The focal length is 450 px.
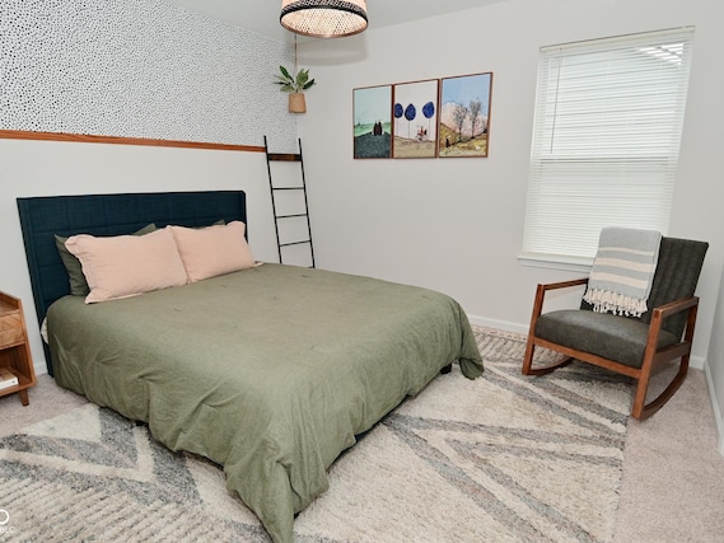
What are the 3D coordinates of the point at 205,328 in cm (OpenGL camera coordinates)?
(-73, -27, -210)

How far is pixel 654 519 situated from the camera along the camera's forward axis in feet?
5.44

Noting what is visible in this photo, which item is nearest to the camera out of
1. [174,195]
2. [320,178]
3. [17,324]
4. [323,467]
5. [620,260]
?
[323,467]

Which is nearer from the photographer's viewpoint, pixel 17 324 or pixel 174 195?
pixel 17 324

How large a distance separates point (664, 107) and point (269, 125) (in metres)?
3.11

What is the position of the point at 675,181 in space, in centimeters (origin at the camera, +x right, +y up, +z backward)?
(202, 58, -285)

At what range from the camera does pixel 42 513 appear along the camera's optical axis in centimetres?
169

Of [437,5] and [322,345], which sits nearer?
[322,345]

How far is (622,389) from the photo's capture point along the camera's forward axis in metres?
2.63

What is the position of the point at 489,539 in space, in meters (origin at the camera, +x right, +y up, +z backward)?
(0.45, -0.95, -1.58)

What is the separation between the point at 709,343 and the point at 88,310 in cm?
380

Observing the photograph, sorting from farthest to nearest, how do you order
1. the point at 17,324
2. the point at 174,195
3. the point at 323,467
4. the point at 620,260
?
the point at 174,195 > the point at 620,260 > the point at 17,324 > the point at 323,467

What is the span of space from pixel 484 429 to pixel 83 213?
2.74 m

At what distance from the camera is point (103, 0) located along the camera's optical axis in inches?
113

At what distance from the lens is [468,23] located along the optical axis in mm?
3396

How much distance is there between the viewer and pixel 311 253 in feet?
15.4

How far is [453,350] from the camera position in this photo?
2.66 metres

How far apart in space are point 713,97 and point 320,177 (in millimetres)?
3092

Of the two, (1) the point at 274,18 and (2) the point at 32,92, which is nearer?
(2) the point at 32,92

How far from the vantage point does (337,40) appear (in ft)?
13.0

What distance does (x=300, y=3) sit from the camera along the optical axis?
2.02 m

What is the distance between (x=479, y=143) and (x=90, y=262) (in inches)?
111

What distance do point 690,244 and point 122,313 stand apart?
324cm
